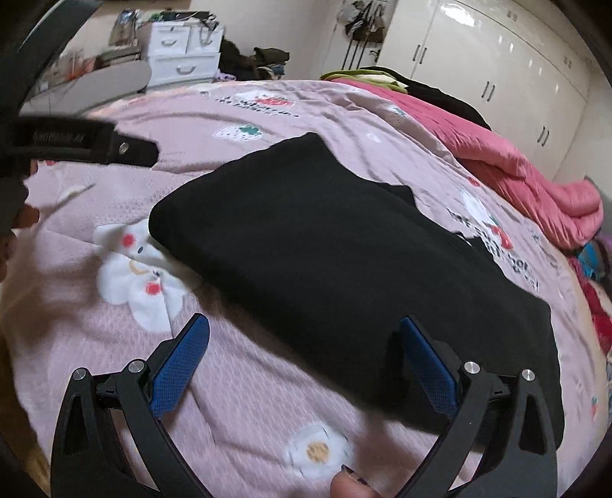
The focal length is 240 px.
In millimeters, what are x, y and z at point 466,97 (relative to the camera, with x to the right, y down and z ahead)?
(1663, -1574, 1570)

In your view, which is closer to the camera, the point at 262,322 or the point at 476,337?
the point at 262,322

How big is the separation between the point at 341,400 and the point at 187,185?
168 mm

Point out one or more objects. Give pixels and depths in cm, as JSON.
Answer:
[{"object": "pink strawberry quilt", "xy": [244, 375], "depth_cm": 10.4}, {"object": "black garment", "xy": [336, 261], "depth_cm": 15.1}]

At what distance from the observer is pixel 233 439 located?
79 mm

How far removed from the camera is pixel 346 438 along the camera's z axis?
9.2cm

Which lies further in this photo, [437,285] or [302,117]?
[302,117]

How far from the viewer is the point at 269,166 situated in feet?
0.65

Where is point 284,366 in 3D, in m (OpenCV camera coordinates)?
(-0.011, 0.060, 0.113)

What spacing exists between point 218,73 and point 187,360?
1758 millimetres

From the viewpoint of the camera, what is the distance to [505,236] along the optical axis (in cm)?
34.5

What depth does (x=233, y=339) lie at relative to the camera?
0.12 m

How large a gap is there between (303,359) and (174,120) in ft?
1.27

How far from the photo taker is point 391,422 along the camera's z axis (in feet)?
0.33

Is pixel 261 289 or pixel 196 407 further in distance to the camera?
pixel 261 289

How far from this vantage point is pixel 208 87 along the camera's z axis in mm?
535

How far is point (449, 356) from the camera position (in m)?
0.07

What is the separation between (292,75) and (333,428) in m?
3.27
